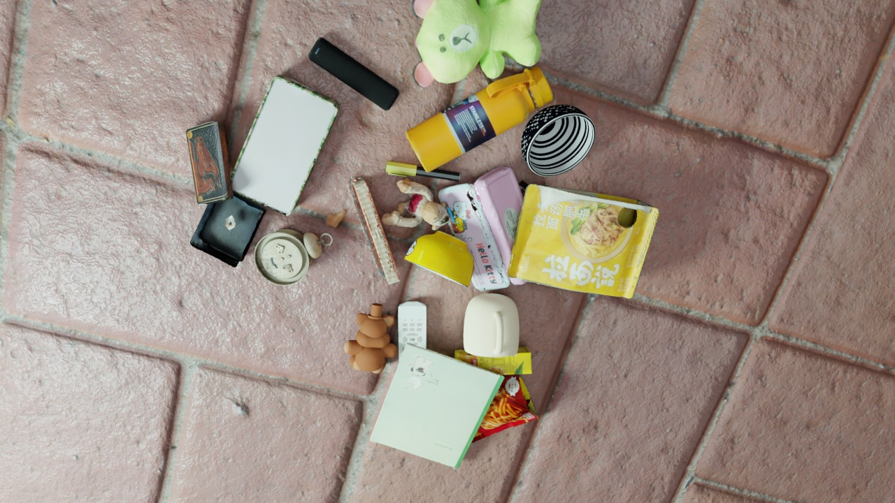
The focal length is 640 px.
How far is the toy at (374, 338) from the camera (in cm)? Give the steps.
Endpoints: (375, 303), (375, 374)
Real size ≈ 12.7 cm
Size in pixels = 374 - 303 = 71 px
Depth = focal length * real size / size in pixels = 640 * 12.7 / 71 = 114.5 cm
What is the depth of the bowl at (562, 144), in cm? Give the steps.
Endpoints: (521, 139), (594, 139)
Real size ≈ 11.9 cm
Size in pixels = 594 - 521 = 73 px
Depth = focal length * real size / size in pixels = 640 * 11.9 / 73 = 104.3 cm
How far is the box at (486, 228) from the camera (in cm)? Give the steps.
Endpoints: (480, 177), (520, 284)
Real size ≈ 19.5 cm
Size in pixels = sqrt((520 - 480)^2 + (284 - 177)^2) = 114 px
Depth = focal length * real size / size in pixels = 640 * 19.5 / 114 = 109.5 cm
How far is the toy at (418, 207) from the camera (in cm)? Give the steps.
Endpoints: (381, 217), (447, 217)
Real size ≈ 10.9 cm
Size in pixels = 447 - 381 = 66 px
Depth = focal length * real size / size in pixels = 640 * 10.9 / 66 = 105.7 cm
